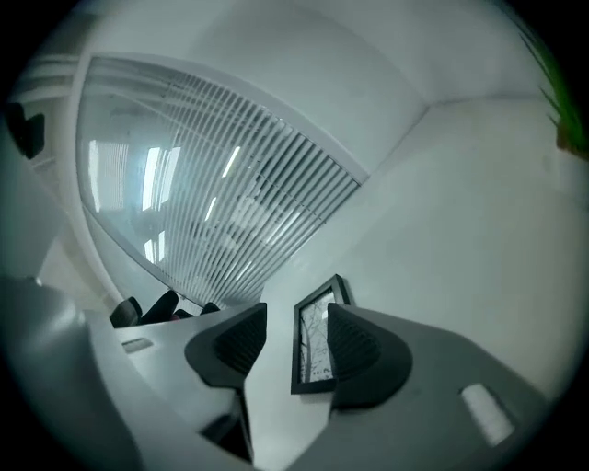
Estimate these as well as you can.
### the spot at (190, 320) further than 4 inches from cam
no

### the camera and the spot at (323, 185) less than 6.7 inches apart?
no

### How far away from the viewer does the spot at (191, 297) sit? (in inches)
29.7 inches from the camera.

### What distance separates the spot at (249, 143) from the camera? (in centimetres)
The camera is 33.4 centimetres from the spot at (249, 143).

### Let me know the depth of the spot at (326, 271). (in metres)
Roughly 0.278 metres.

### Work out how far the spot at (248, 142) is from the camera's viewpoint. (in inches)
It's 13.0 inches away.

